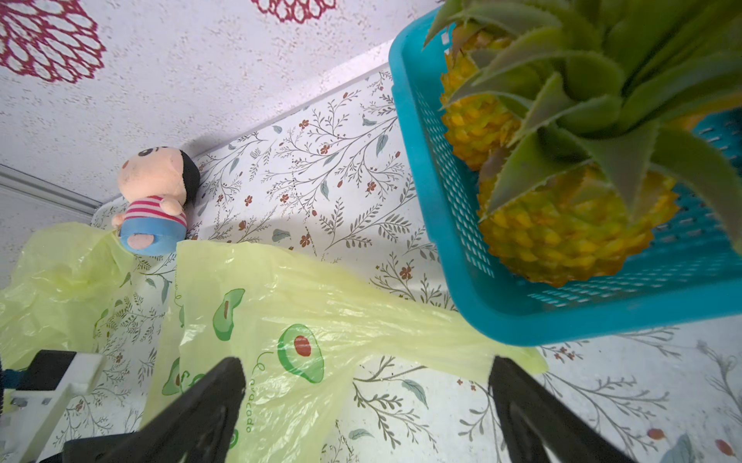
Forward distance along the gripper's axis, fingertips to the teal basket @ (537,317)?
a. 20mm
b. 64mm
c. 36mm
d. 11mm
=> c.
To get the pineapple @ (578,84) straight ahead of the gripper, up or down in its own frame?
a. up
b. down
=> a.
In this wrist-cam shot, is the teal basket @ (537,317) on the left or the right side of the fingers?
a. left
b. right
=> b.
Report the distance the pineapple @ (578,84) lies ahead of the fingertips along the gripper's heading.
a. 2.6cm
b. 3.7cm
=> b.
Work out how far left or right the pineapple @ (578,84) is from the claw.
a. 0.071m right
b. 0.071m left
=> a.
